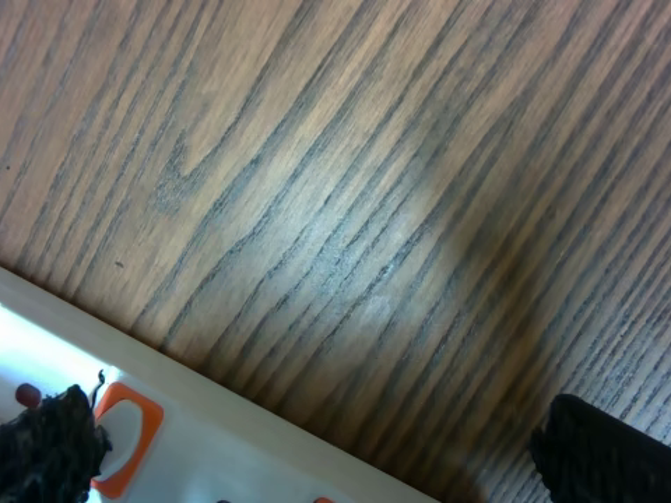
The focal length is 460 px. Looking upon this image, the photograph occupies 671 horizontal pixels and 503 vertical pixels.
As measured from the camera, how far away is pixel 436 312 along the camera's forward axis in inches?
4.32

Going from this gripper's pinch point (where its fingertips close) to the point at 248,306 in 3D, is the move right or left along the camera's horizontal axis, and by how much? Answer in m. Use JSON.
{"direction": "left", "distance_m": 0.021}

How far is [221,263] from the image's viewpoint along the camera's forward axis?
120 mm

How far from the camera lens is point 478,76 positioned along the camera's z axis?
4.19 inches

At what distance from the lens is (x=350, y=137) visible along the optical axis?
11.2 cm

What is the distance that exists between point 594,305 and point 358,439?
0.065 m

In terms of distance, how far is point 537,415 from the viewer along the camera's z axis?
106 mm

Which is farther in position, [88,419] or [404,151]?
[404,151]

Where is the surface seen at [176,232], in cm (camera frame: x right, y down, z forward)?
(-4.3, -0.5, 12.2)

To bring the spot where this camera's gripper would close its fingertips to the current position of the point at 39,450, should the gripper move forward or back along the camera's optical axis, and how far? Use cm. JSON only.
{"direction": "back", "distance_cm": 2.1}

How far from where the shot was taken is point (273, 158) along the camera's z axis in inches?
4.58

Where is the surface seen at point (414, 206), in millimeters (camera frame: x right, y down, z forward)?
(19, -11, 110)

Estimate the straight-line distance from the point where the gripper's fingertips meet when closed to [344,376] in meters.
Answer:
0.020

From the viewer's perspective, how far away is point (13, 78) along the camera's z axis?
13.1 centimetres

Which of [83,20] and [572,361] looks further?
[83,20]

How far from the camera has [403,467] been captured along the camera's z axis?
112 mm

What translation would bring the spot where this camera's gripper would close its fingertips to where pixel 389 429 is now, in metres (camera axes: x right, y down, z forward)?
(0.015, 0.010, 0.018)

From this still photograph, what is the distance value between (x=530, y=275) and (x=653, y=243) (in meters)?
0.027

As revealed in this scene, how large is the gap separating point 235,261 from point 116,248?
36mm

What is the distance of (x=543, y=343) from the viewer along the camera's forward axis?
0.106 m

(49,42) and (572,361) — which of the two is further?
(49,42)

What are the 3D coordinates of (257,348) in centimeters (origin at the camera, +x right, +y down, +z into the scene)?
(-2.0, 2.5, 11.9)

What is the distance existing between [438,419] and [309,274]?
47 mm

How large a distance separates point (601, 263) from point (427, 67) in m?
0.061

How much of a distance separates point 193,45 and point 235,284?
6.5cm
